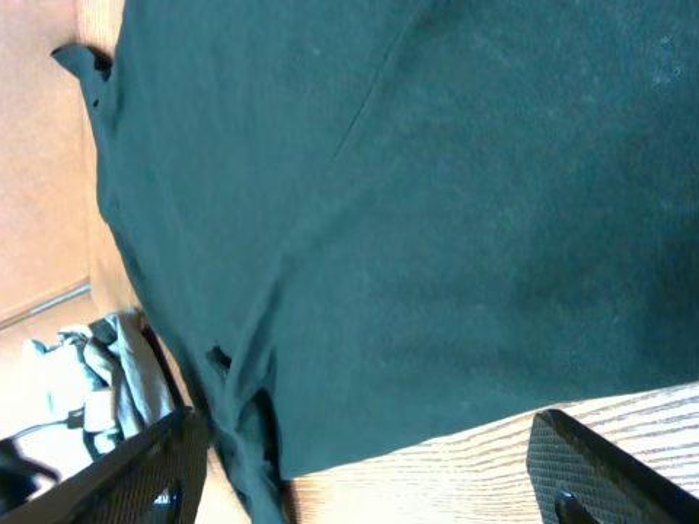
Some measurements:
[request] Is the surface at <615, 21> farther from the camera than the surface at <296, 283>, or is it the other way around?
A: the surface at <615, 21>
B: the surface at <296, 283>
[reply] B
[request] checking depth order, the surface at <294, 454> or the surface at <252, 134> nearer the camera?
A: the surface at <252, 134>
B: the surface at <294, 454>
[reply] A
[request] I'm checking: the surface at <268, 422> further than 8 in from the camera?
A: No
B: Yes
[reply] B
